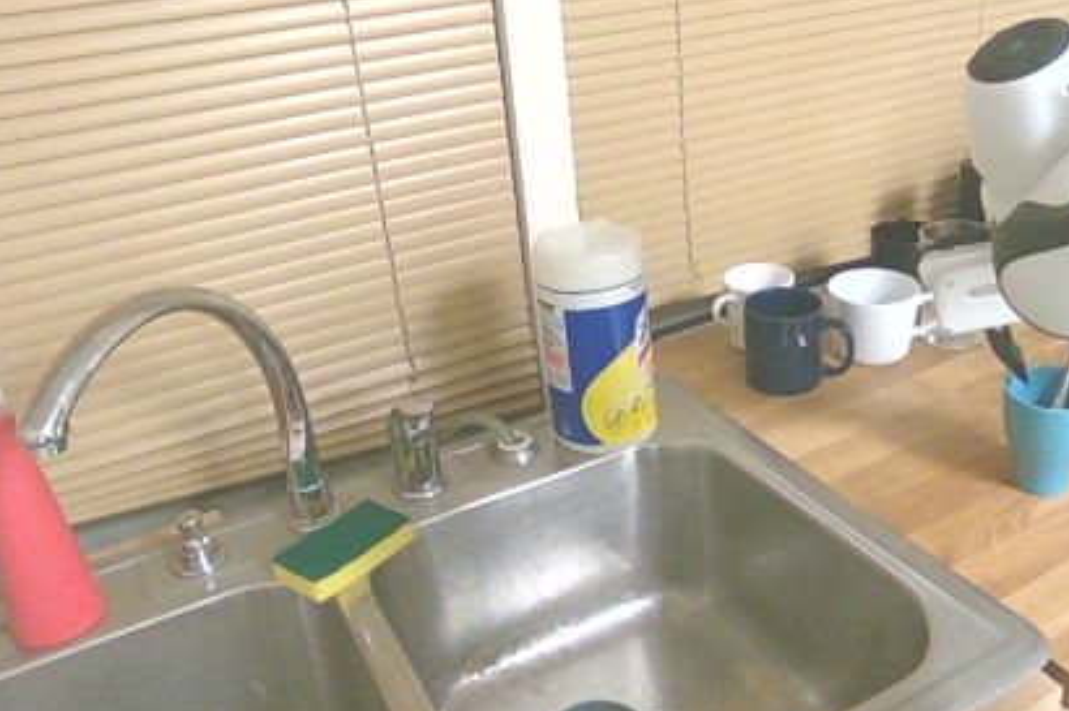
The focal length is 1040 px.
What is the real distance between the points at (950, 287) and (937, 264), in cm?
2.1
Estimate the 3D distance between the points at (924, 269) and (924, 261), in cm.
0.8
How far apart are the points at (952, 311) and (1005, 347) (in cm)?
7.2
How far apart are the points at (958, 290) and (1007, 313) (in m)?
0.05
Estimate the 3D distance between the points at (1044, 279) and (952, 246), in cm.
18.9
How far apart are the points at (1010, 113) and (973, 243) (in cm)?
15.0
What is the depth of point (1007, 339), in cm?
85.5
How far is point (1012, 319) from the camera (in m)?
0.82
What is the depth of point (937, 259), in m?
0.81
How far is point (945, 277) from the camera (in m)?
0.80
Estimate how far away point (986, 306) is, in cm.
81.8
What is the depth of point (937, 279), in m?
0.81
